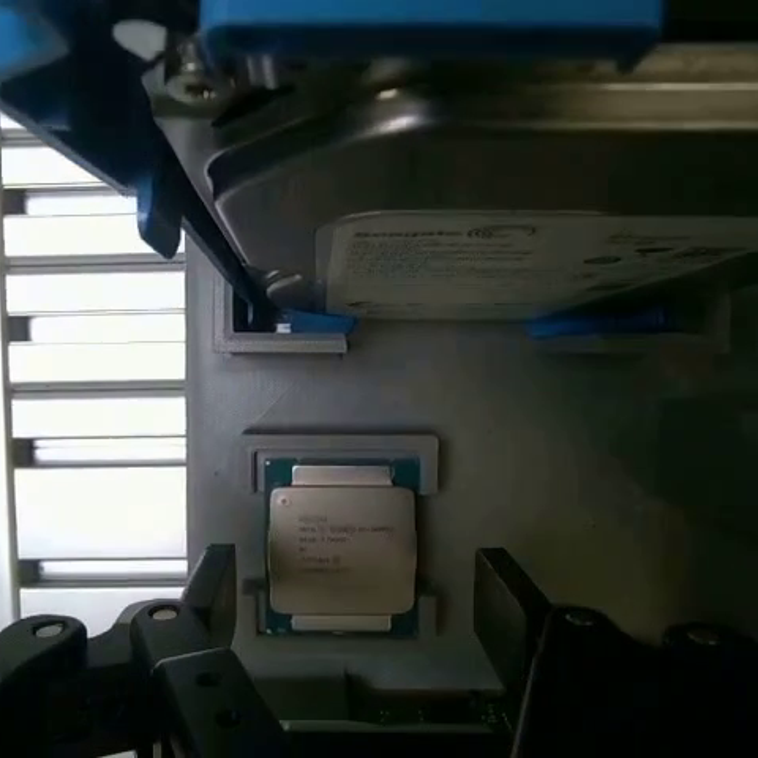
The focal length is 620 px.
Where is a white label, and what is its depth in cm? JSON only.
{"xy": [422, 264], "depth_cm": 9.7}
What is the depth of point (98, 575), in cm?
20.4
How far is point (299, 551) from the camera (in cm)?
17.8
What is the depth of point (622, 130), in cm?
4.7
